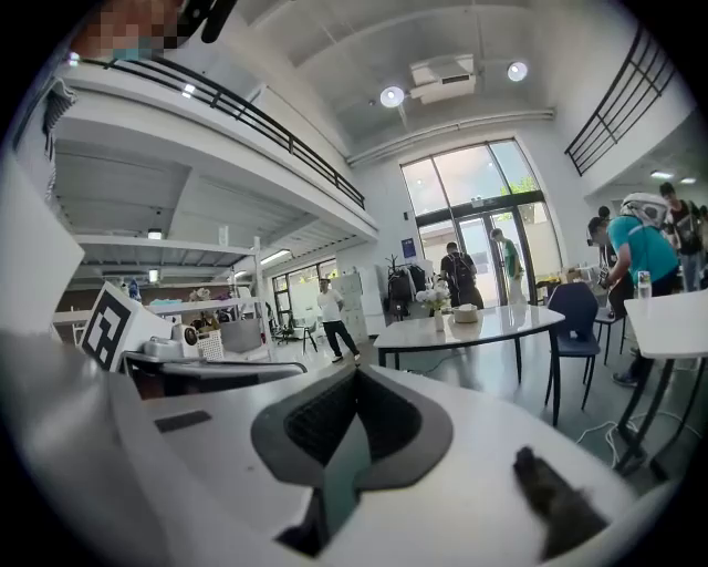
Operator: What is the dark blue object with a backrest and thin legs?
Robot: A chair
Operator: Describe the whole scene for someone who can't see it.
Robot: A wide fisheye view shows a tall white room with tables, shelves and a railed upper level. Several people are standing or moving about, some near the large glass doors at the back. Part of a pale device with a dark fitting fills the foreground.
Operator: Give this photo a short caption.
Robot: People in a bright, high-ceilinged workspace
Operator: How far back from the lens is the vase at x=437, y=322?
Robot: 100 centimeters
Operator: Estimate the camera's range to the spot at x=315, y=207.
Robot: 245 centimeters
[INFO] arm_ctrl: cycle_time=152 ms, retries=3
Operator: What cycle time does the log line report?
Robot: The log line reports a cycle time of 152 ms.
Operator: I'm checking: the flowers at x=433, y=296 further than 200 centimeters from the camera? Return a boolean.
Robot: False
